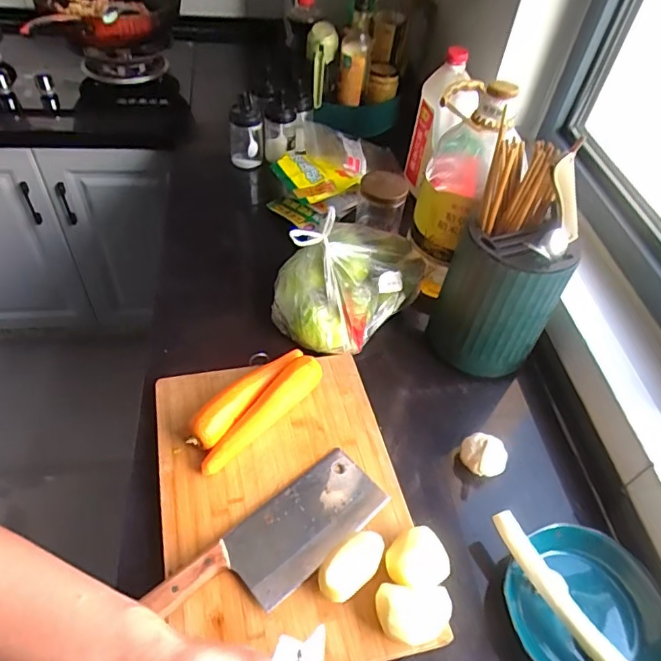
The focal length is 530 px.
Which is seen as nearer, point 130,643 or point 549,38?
point 130,643

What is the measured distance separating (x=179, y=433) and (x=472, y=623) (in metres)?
0.385

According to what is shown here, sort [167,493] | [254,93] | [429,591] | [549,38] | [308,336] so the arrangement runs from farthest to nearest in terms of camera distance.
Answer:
[254,93]
[549,38]
[308,336]
[167,493]
[429,591]

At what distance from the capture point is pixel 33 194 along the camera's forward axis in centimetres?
114.0

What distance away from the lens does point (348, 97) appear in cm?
112.1

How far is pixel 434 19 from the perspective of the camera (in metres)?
1.239

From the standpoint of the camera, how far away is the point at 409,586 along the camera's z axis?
0.513 m

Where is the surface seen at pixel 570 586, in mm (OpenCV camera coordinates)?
(262, 279, 574)

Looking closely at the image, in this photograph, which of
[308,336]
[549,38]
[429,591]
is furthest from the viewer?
[549,38]

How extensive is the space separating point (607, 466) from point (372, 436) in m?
0.294

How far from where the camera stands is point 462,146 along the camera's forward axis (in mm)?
836

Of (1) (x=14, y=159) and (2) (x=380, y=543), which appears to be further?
(1) (x=14, y=159)

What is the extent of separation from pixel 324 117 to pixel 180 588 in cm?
95.6

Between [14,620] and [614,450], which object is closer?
[14,620]

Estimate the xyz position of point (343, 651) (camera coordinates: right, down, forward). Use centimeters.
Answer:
(1.3, 30.9, 50.7)

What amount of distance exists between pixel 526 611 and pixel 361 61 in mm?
1030

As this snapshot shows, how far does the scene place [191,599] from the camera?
0.515m

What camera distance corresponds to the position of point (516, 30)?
0.918m

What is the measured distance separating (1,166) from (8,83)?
0.170 m

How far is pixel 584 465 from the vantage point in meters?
0.676

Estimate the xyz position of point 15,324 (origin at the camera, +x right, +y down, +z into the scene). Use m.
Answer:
(-0.861, -0.016, 1.441)

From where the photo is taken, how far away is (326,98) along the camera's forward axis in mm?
1147

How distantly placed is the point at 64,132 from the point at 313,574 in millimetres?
1010
